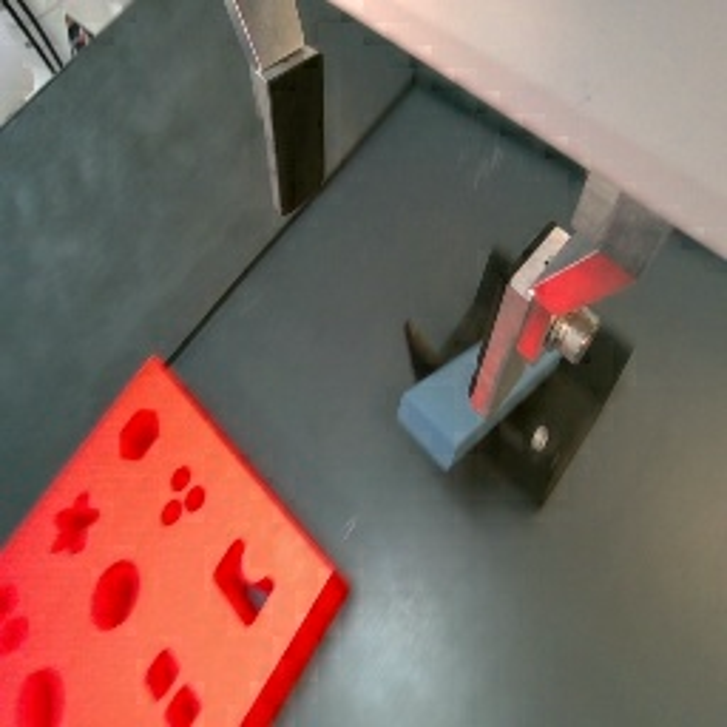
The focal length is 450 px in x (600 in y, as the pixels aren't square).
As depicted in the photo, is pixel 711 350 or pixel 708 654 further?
pixel 711 350

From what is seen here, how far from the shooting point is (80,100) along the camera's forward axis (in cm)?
40.8

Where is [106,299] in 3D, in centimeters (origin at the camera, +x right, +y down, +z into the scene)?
(-24.1, -4.9, 42.8)

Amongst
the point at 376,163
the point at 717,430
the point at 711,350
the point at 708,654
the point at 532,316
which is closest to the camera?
the point at 532,316

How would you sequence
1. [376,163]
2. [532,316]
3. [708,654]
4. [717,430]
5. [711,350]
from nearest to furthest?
[532,316] < [708,654] < [717,430] < [711,350] < [376,163]

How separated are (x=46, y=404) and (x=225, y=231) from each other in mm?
211

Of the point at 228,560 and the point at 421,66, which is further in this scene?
the point at 421,66

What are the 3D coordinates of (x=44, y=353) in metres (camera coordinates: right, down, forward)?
(-0.293, -0.009, 0.414)

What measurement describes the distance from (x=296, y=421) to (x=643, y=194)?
351mm

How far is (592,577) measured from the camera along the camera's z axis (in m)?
0.298

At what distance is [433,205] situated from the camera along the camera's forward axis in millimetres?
451

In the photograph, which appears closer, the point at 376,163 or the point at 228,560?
the point at 228,560

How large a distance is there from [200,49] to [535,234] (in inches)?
13.84

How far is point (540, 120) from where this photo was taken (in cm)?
7.0

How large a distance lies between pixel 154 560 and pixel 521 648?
262mm

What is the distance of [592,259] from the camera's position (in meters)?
0.090

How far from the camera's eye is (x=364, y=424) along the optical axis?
1.248ft

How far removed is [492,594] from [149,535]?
10.01 inches

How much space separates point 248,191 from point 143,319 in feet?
0.473

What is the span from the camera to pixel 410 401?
10.24 inches

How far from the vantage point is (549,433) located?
1.091 feet

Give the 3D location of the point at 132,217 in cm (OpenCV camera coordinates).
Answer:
(-21.7, -10.9, 42.9)

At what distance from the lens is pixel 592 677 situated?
0.278 meters
